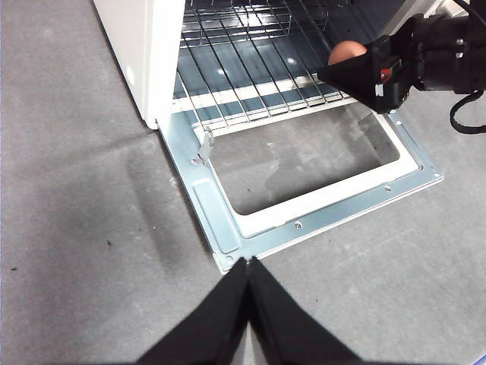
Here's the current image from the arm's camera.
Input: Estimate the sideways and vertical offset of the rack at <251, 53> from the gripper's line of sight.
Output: The alignment correction needed for the rack at <251, 53> in the gripper's frame is 0.003 m to the right and 0.071 m up.
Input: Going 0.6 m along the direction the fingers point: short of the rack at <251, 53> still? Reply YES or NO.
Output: NO.
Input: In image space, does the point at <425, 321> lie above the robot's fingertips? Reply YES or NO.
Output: NO.
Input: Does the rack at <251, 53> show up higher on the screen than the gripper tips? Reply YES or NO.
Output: YES.
